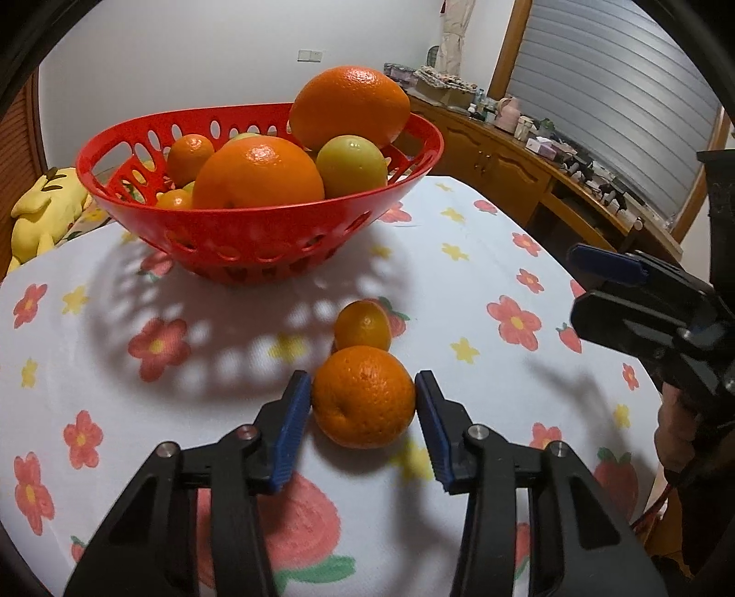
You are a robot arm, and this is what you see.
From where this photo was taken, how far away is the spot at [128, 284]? 0.152 m from the camera.
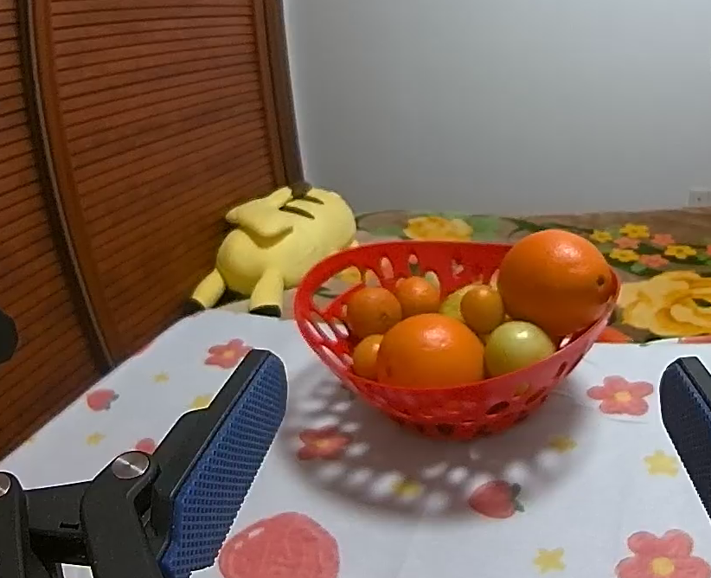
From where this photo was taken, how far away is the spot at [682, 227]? 1.216 m from the camera.
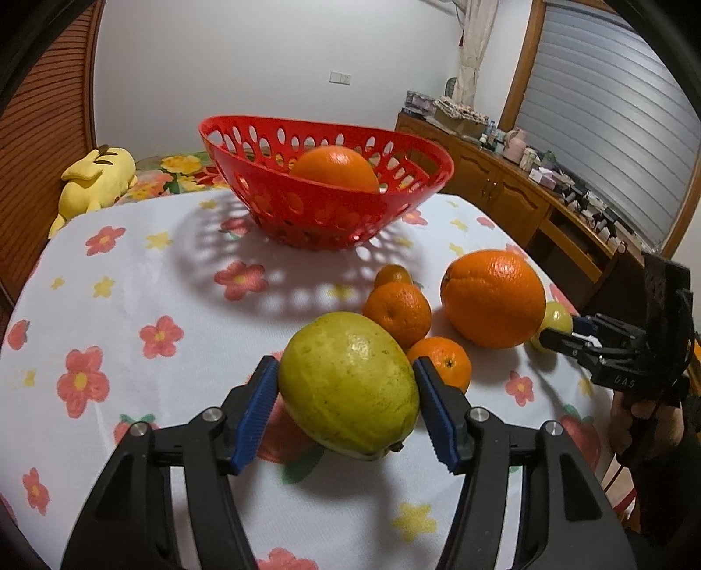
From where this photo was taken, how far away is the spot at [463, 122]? 1.381 m from the camera.
